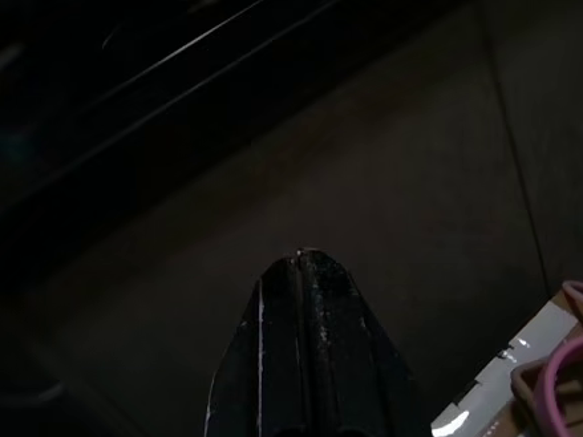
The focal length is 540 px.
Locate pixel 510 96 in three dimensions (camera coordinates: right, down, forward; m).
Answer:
(0.192, -0.108, 0.473)

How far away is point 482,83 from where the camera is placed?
17.83 inches

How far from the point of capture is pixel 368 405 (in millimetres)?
72

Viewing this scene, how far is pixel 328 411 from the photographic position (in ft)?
0.23

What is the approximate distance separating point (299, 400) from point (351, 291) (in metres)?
0.03

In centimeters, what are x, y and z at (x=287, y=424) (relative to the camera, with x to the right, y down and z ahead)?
(-0.1, 2.7, 7.1)

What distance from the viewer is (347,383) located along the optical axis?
7.4 cm

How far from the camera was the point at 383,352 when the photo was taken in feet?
0.27

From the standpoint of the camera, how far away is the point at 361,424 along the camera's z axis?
0.227 feet

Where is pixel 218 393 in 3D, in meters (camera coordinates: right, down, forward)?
(-0.011, 0.025, 0.078)

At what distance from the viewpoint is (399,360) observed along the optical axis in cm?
8.2

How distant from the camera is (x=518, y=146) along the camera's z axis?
0.51 meters

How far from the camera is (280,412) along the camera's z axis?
0.07m
